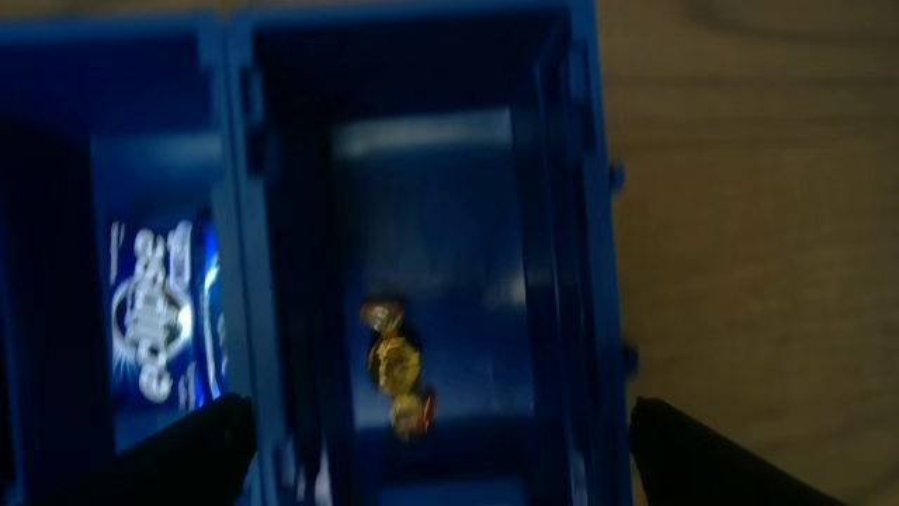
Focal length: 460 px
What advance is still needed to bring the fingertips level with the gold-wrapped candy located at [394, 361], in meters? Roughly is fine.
0.07
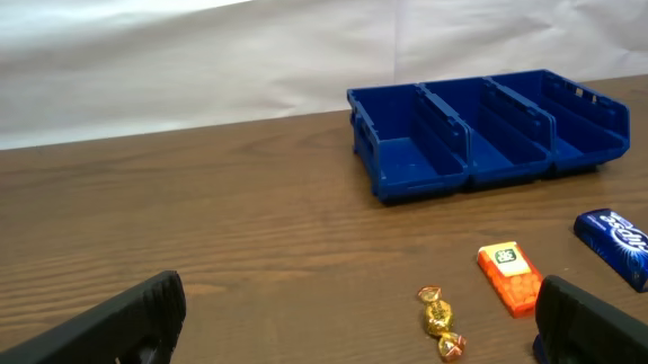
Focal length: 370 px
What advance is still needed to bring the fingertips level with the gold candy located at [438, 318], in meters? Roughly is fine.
0.12
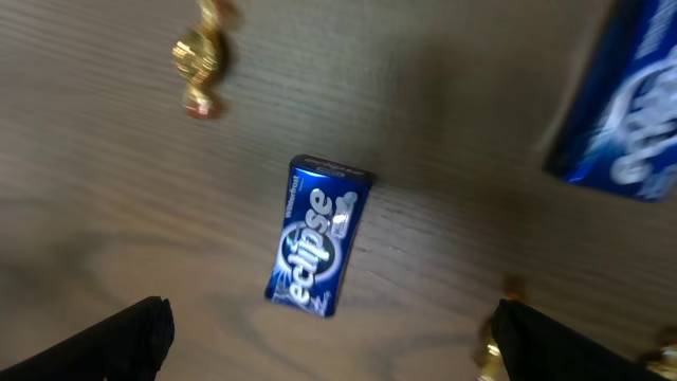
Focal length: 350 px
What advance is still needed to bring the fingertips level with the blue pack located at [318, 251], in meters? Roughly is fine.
0.06
